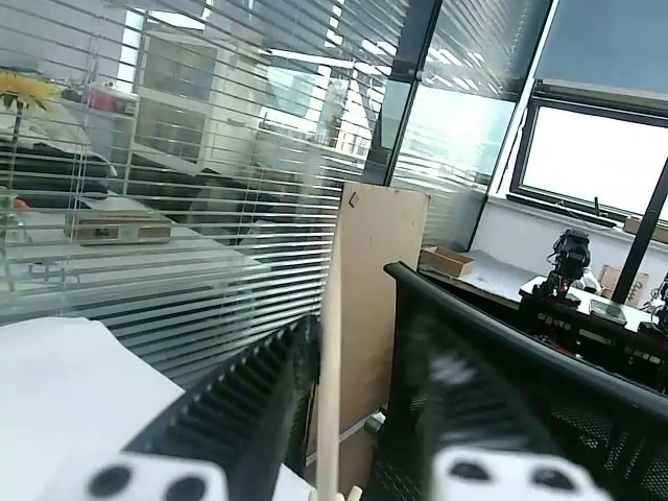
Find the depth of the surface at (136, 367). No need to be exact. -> About 56 cm from the camera.
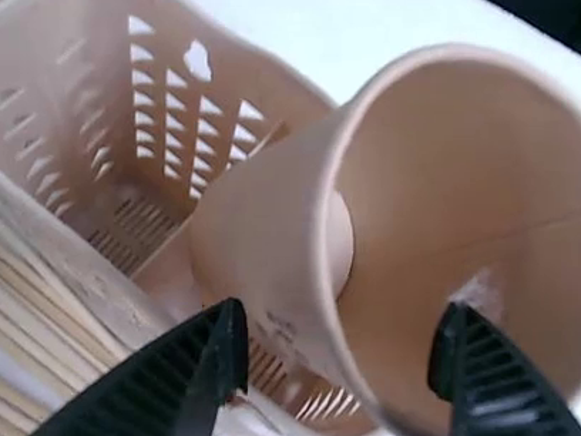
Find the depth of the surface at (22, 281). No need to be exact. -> About 30 cm from the camera.
